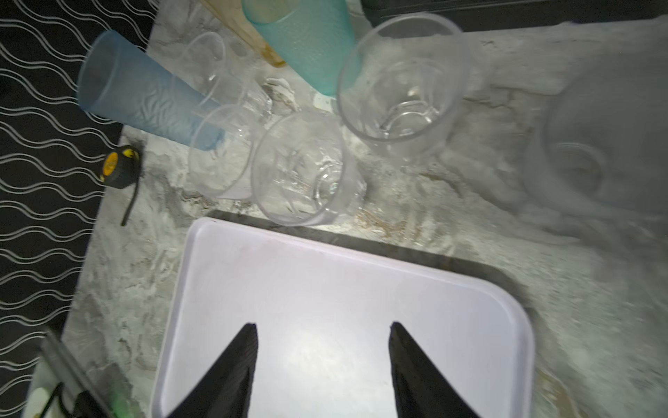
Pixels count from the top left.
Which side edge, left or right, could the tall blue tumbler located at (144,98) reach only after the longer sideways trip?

right

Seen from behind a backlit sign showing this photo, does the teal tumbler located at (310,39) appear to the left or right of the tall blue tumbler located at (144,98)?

left

